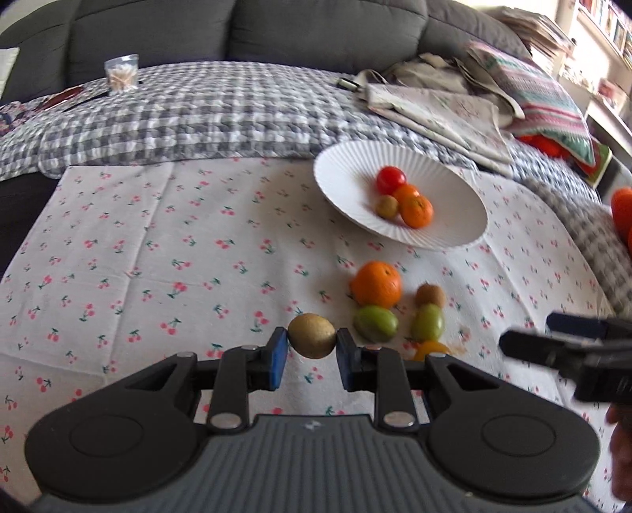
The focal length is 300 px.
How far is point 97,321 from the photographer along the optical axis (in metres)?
0.20

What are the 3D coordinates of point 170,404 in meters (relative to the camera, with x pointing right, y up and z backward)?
(-0.035, -0.035, -0.062)

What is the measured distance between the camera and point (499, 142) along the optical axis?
0.48 metres

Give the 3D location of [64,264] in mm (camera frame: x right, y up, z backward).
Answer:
(-261, 1, -229)

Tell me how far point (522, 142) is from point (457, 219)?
0.54m

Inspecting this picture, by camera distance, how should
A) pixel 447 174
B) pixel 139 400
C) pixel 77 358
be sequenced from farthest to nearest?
1. pixel 447 174
2. pixel 77 358
3. pixel 139 400

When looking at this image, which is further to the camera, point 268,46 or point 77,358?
point 268,46

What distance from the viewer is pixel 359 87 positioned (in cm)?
57.0

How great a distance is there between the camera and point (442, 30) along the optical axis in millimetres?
687

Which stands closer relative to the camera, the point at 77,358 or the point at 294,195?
the point at 77,358

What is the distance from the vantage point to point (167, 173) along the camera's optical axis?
351mm

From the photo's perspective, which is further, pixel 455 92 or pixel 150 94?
pixel 455 92

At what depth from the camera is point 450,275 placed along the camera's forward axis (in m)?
0.29

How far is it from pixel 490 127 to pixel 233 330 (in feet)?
2.11

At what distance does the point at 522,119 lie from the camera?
51.3 centimetres

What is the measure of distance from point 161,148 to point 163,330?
0.903ft

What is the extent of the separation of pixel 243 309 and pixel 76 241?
0.712 feet

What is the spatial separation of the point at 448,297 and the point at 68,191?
1.643 feet

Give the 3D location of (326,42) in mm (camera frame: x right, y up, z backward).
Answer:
(42, 643, -670)

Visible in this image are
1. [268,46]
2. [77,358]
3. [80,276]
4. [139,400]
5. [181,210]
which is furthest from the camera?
[268,46]

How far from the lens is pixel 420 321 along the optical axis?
0.23m

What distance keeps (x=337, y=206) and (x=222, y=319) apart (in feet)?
0.48

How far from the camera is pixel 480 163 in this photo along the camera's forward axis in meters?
0.46
